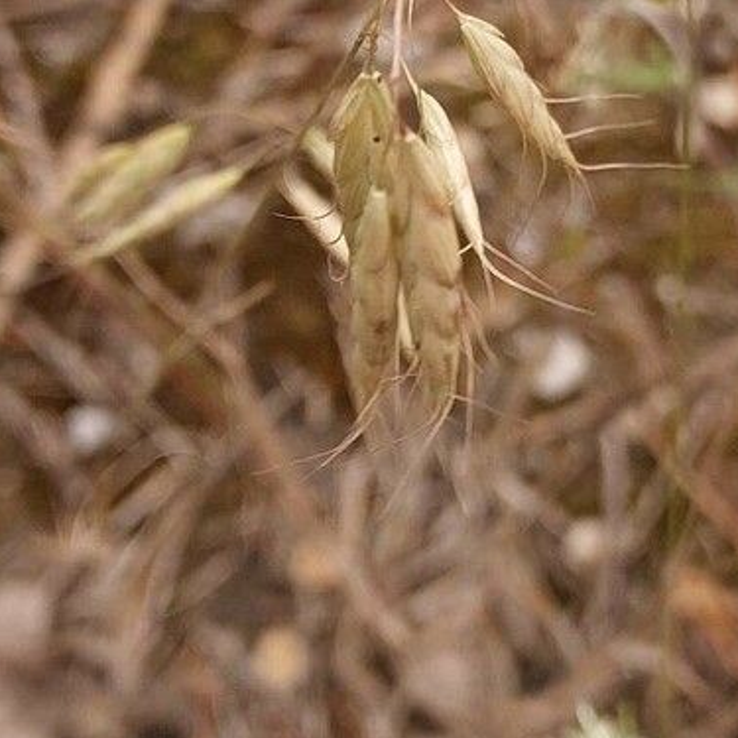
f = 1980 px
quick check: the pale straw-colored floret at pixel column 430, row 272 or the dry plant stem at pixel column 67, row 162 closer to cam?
the pale straw-colored floret
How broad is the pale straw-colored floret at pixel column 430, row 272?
4 mm
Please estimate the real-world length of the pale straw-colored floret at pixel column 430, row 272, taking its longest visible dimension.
20 mm
